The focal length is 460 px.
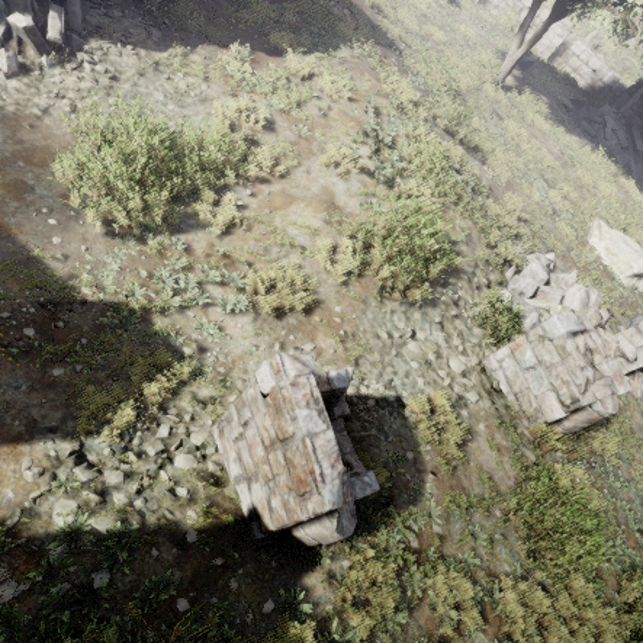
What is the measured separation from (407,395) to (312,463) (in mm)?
3286

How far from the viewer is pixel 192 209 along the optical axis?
753 cm

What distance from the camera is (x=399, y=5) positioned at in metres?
18.0

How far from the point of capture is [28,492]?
4.25 meters

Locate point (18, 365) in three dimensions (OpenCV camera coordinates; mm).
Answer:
(-3158, 478, 4999)

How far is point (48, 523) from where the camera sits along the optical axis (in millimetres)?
4133

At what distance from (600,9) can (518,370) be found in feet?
41.0

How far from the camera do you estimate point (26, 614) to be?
364 centimetres

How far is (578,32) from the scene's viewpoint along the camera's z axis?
2810 cm

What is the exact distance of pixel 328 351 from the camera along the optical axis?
6526 mm

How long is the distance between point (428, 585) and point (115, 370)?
4249mm

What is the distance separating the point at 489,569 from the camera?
5.29 m

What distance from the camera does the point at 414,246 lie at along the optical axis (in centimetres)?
802

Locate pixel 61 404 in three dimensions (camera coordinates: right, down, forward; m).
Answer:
(-2.70, 0.88, 4.94)

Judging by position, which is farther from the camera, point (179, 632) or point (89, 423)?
point (89, 423)

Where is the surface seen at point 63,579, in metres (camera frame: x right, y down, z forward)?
(-2.14, 2.16, 3.81)

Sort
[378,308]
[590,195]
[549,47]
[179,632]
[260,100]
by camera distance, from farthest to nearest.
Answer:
[549,47], [590,195], [260,100], [378,308], [179,632]

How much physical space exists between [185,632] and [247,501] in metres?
1.25

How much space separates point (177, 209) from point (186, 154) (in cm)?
106

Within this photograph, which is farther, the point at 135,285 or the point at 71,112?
the point at 71,112

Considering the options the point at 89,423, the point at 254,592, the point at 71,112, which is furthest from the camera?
the point at 71,112

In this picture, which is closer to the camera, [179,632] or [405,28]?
[179,632]

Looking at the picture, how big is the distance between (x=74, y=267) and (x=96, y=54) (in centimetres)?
504
